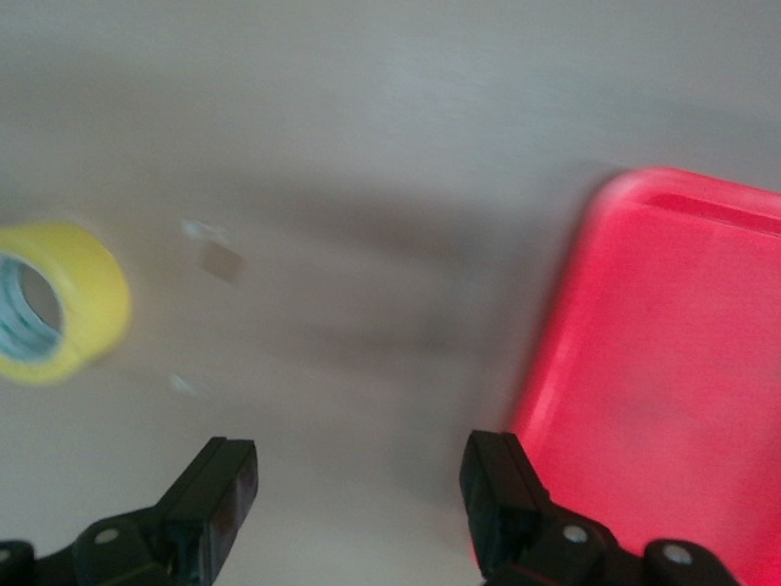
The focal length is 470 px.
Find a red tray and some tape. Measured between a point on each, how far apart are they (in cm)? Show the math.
Red tray: at (647, 426), depth ≈ 35.2 cm
Tape: at (39, 353), depth ≈ 34.2 cm
Offset in the image plane ≈ 45.3 cm
Depth offset = 35.2 - 34.2 = 1.0 cm
Straight-line distance = sqrt(offset in the image plane^2 + depth offset^2) = sqrt(45.3^2 + 1.0^2) = 45.3 cm
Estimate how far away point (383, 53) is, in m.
0.299
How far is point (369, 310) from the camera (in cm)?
34.9
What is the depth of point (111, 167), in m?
0.337
